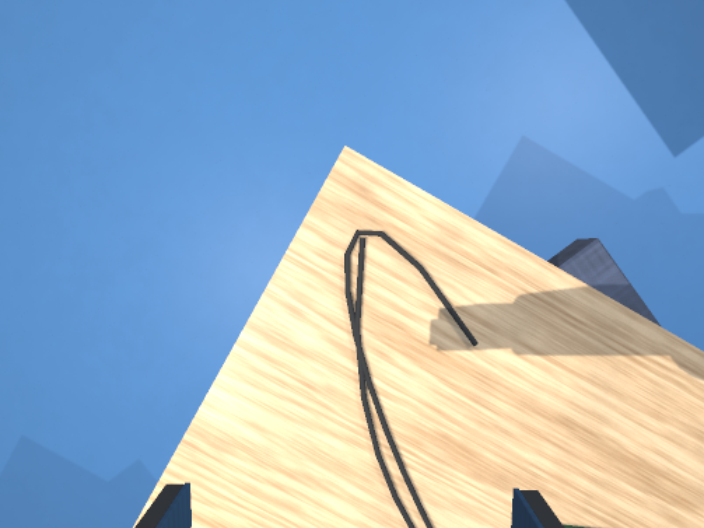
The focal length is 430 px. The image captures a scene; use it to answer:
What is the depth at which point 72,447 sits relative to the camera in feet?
3.422

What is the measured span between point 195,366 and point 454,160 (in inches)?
31.78

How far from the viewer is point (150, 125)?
1.027 meters

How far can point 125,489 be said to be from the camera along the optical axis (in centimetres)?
104.8

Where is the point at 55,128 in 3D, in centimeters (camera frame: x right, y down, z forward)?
(-71.3, -32.5, 102.3)

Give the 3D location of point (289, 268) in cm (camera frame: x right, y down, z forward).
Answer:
(-4.2, 0.3, 27.9)

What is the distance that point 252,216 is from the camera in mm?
1037

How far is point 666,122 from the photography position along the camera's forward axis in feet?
3.441

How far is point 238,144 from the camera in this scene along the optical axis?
1032mm

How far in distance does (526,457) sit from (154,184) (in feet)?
3.302

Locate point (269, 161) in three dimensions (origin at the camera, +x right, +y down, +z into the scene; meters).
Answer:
(-0.200, -0.245, 1.034)

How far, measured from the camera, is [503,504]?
28.6 cm

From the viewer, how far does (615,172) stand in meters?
1.050

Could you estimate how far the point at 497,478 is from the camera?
0.286 m

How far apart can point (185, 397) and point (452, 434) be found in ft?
3.041

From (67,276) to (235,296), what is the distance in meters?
0.415

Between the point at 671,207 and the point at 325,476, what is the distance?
1133 millimetres

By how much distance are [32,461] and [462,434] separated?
1223mm
